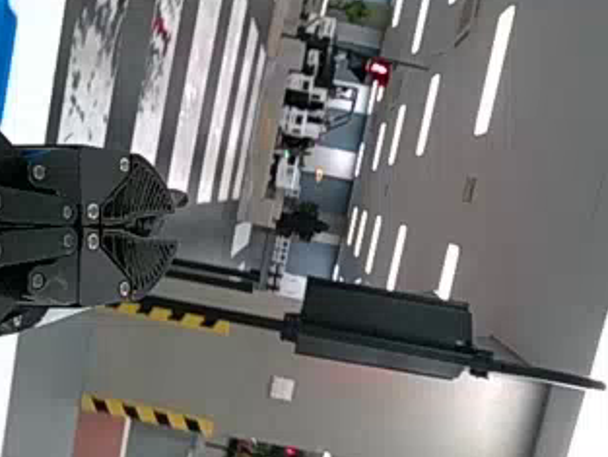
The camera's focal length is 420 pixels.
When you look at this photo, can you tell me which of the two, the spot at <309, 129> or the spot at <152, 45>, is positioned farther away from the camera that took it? The farther one is the spot at <309, 129>.
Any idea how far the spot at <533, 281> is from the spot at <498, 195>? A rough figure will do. About 1.0 m, straight-line.
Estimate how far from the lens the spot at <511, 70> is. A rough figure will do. About 3.7 m.
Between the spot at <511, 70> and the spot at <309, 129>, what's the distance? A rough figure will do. About 5.6 m apart.
